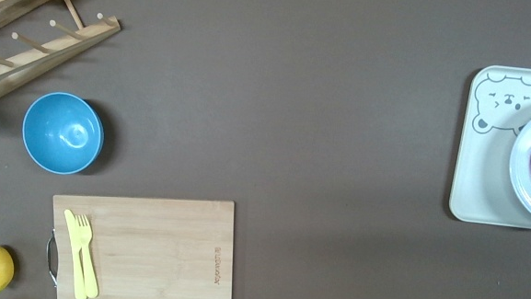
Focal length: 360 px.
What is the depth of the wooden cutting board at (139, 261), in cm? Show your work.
Real size ≈ 32.4 cm
Opposite edges: (58, 258), (232, 265)
Size in the image = √((232 − 58)² + (265 − 258)²) = 174 px
Depth = focal length × real size ÷ size in the image = 360 × 32.4 ÷ 174 = 67.0 cm
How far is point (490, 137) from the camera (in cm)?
61.0
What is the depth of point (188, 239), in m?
0.643
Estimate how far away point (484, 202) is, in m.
0.623
